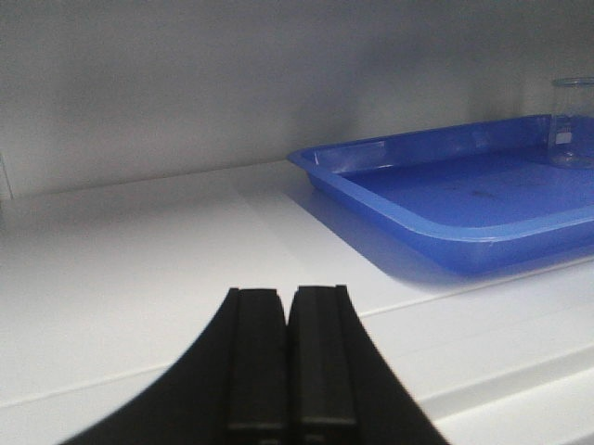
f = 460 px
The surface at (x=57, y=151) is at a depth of 485mm.
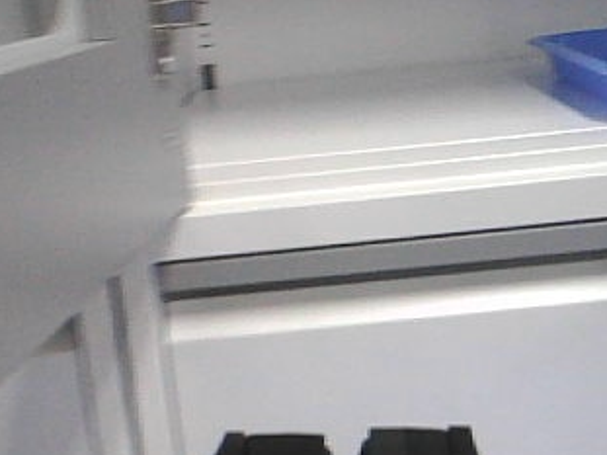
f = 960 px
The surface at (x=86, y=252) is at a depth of 379mm.
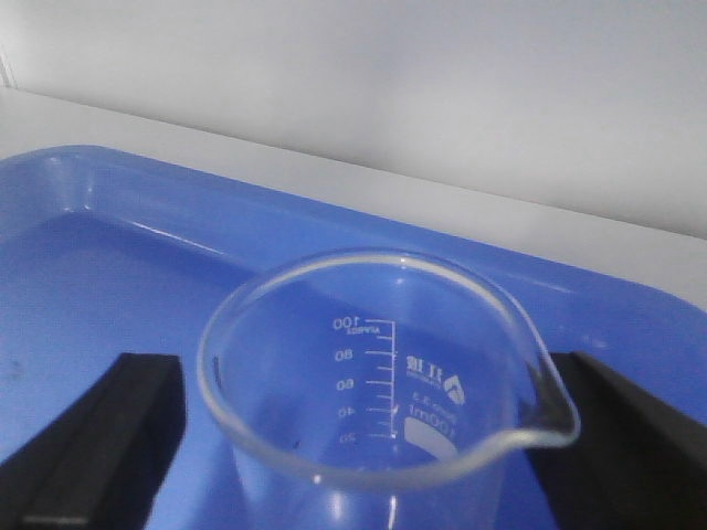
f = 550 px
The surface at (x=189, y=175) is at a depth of 255mm.
